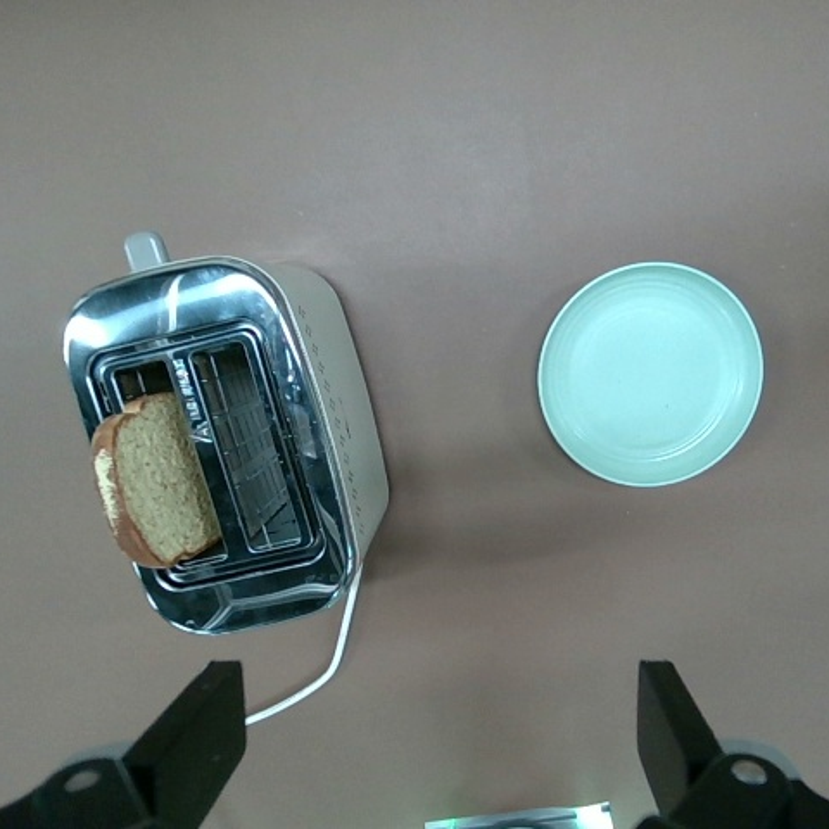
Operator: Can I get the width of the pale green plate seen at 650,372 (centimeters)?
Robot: 20.1 centimeters wide.
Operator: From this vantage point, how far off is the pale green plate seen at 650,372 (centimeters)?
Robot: Around 60.5 centimeters.
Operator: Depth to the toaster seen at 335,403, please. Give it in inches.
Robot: Depth: 18.8 inches.
